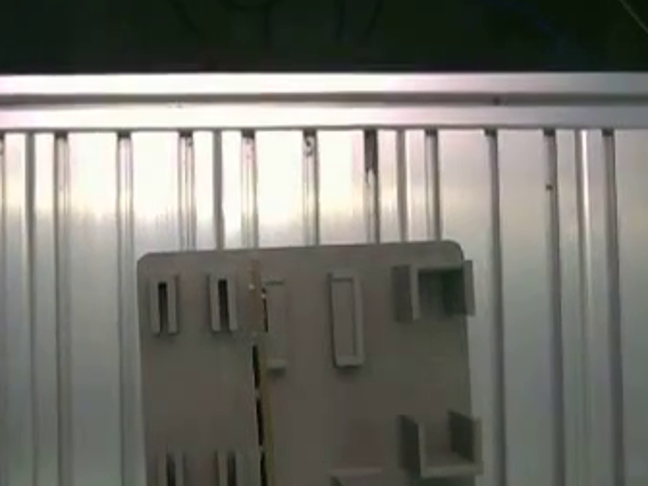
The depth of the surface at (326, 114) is 19.7 in.
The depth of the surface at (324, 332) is 18.9 in.
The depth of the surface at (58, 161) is 18.6 in.
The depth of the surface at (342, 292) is 18.8 in.
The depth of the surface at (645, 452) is 20.4 in.
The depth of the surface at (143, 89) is 18.9 in.
